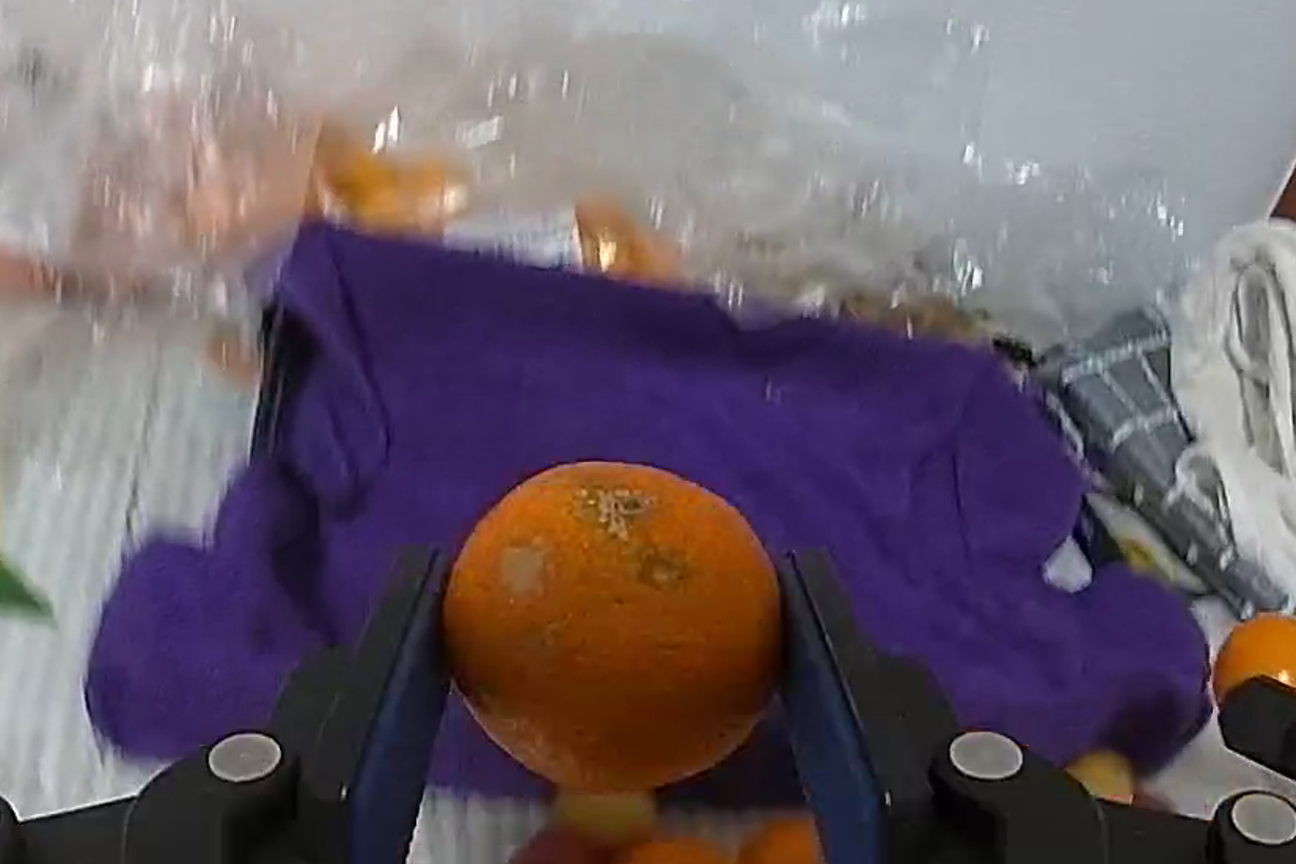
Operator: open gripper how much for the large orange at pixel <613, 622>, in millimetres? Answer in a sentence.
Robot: The width of the large orange at pixel <613, 622> is 38 mm.
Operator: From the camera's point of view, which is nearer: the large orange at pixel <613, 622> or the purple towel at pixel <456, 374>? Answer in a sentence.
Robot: Of the large orange at pixel <613, 622> and the purple towel at pixel <456, 374>, nearest the camera position is the large orange.
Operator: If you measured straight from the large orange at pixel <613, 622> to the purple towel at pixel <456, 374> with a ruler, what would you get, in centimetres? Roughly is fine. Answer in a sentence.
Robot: The distance separating the large orange at pixel <613, 622> and the purple towel at pixel <456, 374> is roughly 27 cm.
